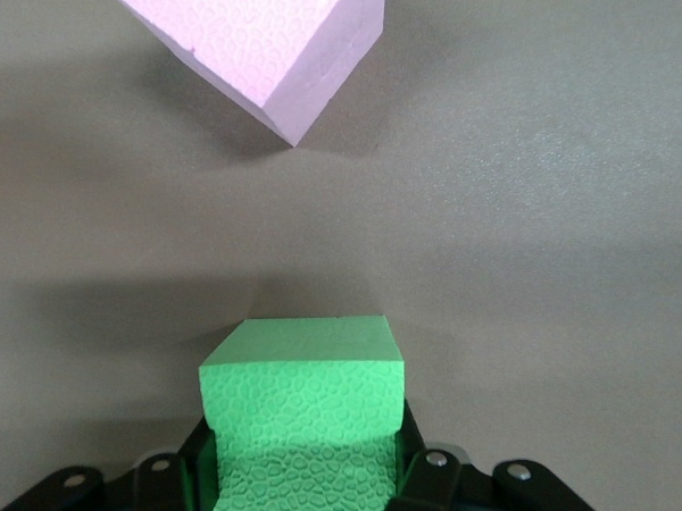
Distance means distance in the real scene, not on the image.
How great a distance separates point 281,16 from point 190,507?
4.93 inches

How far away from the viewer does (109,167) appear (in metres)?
0.19

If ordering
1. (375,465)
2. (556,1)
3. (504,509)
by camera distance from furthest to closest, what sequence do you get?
(556,1) → (375,465) → (504,509)

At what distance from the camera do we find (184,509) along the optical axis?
9.0cm

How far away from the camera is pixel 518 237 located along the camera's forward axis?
18.3 centimetres

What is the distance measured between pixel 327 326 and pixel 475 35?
13.2 cm

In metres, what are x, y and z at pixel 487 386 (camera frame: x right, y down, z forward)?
(0.062, 0.056, 0.187)

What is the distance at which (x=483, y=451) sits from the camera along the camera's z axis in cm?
18.8

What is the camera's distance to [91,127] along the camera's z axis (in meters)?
0.19

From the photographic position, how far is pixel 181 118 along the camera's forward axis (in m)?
0.18

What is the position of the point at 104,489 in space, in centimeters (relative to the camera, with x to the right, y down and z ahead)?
(-5.9, 5.9, 10.8)

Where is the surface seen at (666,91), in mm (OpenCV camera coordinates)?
(132, -67, 178)

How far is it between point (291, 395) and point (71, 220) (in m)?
0.13

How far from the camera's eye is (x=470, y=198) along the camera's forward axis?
0.18 metres

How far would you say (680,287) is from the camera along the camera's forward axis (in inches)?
7.16

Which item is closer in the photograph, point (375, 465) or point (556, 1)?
point (375, 465)

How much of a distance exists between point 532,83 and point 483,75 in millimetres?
20

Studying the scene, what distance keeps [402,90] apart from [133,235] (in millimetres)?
130

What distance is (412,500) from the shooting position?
91 millimetres

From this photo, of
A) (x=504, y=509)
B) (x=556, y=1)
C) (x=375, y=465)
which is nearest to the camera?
(x=504, y=509)

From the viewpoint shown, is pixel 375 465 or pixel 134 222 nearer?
pixel 375 465

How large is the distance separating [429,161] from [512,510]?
12.8 cm
